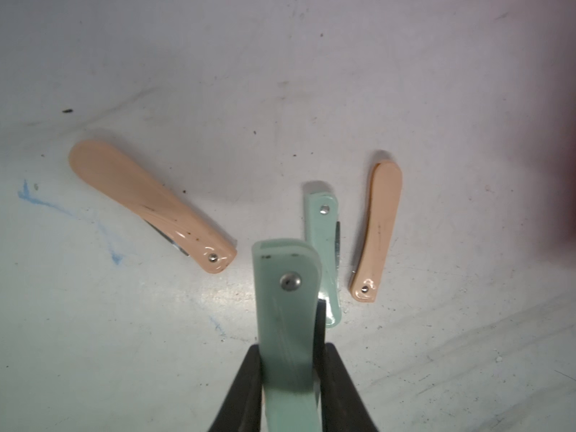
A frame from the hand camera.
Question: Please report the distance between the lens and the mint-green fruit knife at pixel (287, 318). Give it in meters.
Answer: It's 0.076m away.

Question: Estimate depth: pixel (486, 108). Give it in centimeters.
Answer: About 18.2cm from the camera.

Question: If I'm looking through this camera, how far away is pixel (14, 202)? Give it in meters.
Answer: 0.125m from the camera.

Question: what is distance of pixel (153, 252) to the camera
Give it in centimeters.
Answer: That's 14.8cm.

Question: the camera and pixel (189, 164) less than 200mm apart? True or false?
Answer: true

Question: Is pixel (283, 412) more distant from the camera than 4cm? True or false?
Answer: true

